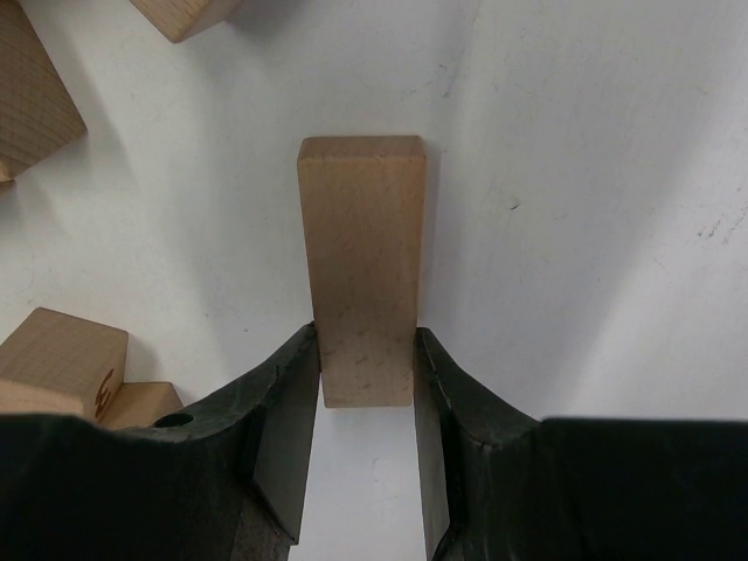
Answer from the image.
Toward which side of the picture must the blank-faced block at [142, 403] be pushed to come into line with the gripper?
Right

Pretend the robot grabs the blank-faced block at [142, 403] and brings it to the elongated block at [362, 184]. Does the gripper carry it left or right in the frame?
Right

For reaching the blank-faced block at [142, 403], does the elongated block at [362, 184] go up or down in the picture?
Down

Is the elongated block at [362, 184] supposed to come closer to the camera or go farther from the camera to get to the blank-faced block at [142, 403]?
Farther

